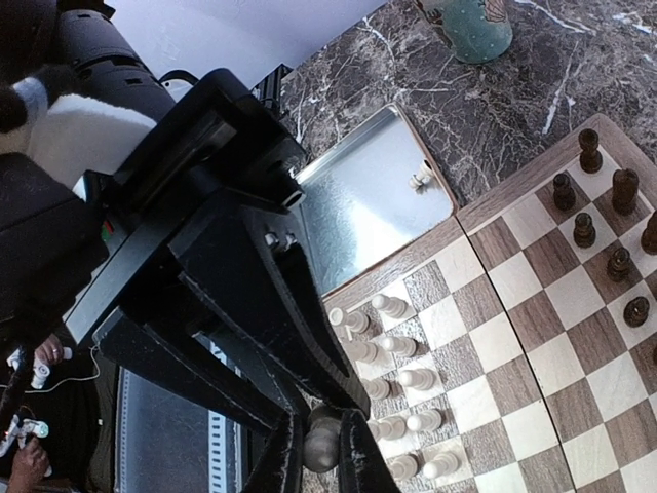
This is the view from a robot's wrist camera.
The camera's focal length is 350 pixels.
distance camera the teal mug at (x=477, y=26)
10.2 inches
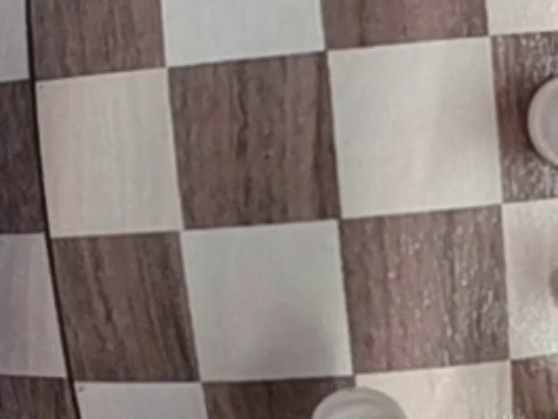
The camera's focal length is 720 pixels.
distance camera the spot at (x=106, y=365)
5.7 inches
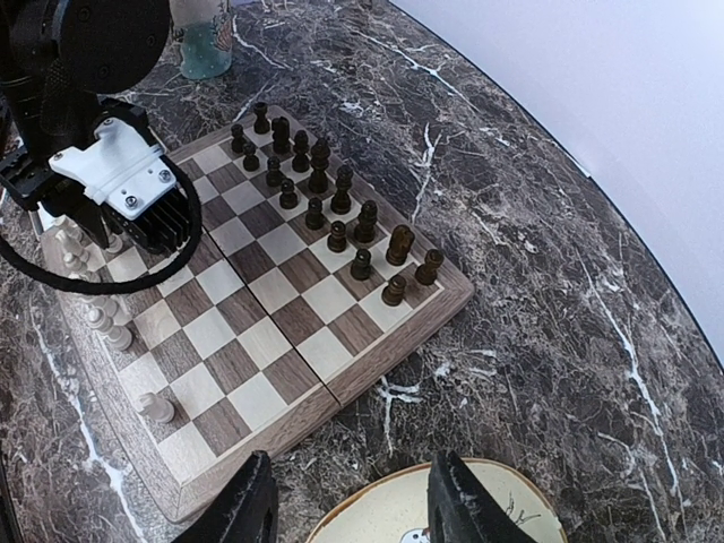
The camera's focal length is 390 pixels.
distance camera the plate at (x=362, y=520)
8.5 inches
